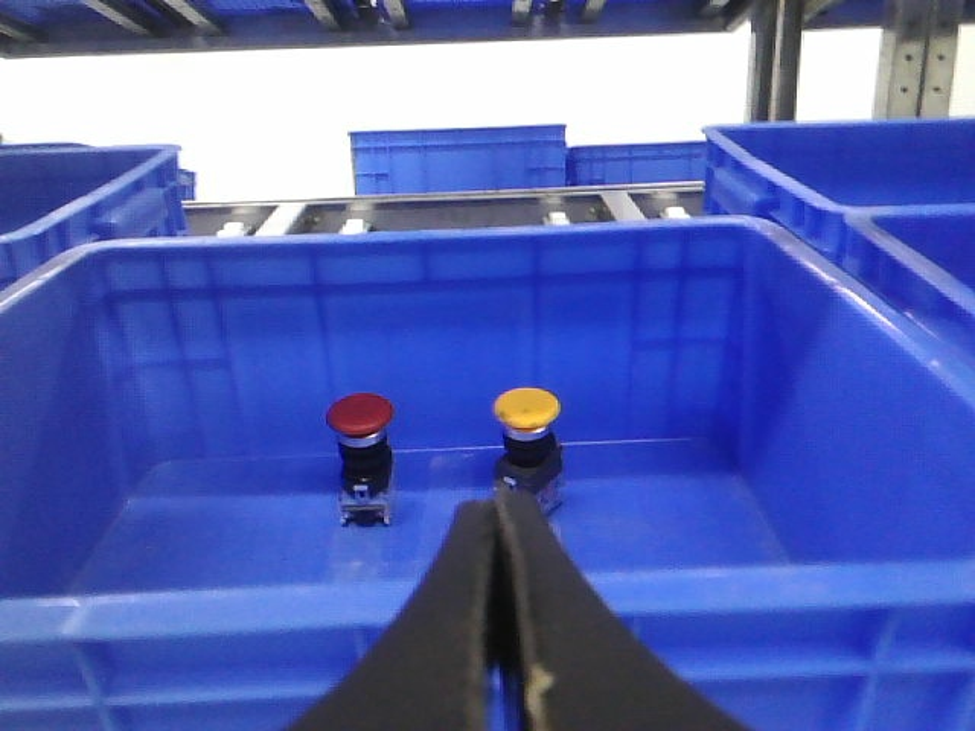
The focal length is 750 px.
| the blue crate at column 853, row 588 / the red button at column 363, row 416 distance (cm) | 29.7 |
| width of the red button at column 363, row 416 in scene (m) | 0.039 |
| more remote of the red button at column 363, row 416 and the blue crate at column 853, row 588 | red button |
